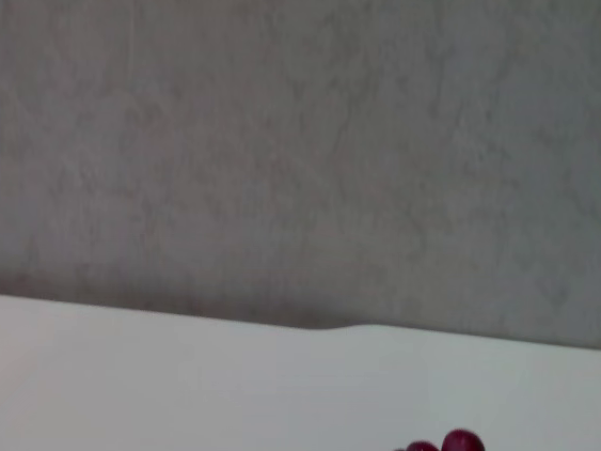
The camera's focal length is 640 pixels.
(1) How far off is the spot at pixel x=313, y=425 from whoever took this picture? In centimetres, please. Answer in JSON.
Solution: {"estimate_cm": 41.6}
(2) How far off is the spot at pixel x=567, y=174 from whoever took this picture? In centimetres, please. Answer in JSON.
Solution: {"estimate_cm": 47.5}
(3) How far off is the spot at pixel x=448, y=39 from whoever took this picture? In centimetres, please. Answer in JSON.
Solution: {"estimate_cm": 46.8}
(4) How far off is the spot at pixel x=219, y=281 from whoever took this picture? In centimetres, please. Answer in JSON.
Solution: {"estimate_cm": 59.2}
(5) How far off is the spot at pixel x=536, y=255 from whoever took this picture? In centimetres, please. Answer in JSON.
Solution: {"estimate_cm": 50.2}
(6) How far off is the spot at pixel x=100, y=361 from whoever took this picture? In centimetres, please. Answer in JSON.
Solution: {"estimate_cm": 49.1}
(7) Report the point-to-point distance between the spot at pixel x=313, y=425 and the spot at pixel x=567, y=174. In centimetres, please. Answer in JSON.
Solution: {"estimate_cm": 25.8}
(8) Could you estimate how far the spot at pixel x=454, y=277 is from the camera? In centimetres, please. Answer in JSON.
Solution: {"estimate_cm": 52.6}
